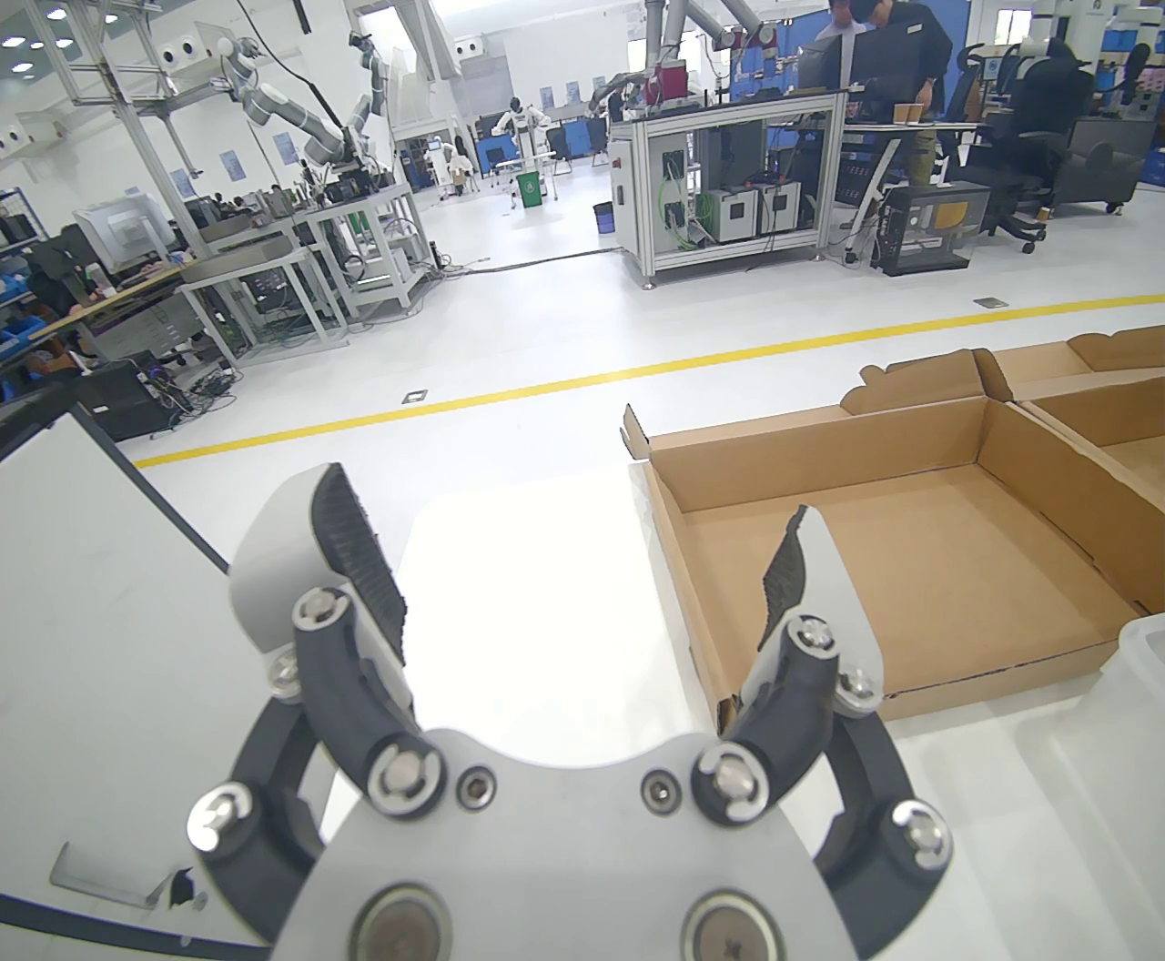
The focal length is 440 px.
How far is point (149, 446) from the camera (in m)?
2.46
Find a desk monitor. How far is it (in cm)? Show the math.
Position in the image: (127, 228)
Edge pixels: (116, 199), (135, 262)
Size in pixels = √((135 - 116)² + (262 - 199)²) = 66 px
Real size ≈ 44.4 cm
Depth = focal length × real size / size in pixels = 440 × 44.4 / 66 = 296.0 cm
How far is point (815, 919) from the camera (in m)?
0.05
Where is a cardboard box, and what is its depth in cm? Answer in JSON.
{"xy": [997, 555], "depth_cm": 31.5}
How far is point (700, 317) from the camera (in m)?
2.42
